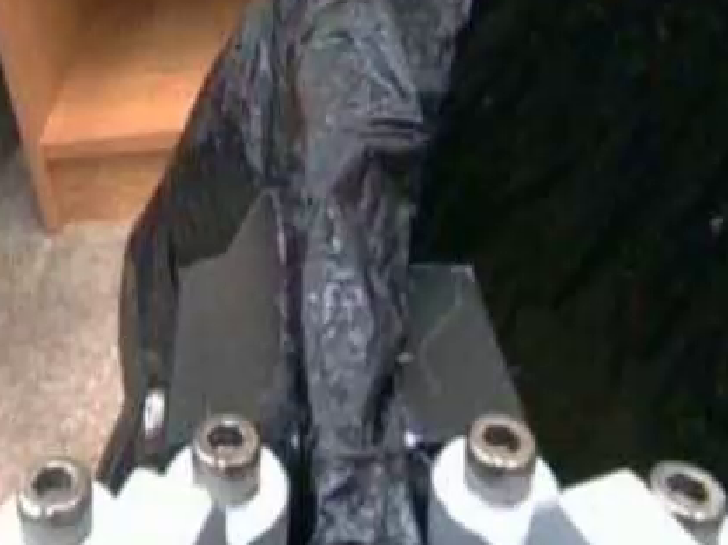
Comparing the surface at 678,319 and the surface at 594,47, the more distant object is the surface at 678,319.
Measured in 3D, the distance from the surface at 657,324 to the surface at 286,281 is 15 cm.
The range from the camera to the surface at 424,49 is 12 cm.
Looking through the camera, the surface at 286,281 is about 11 cm away.
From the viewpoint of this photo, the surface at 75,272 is 66 cm away.
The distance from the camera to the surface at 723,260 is 23 cm.
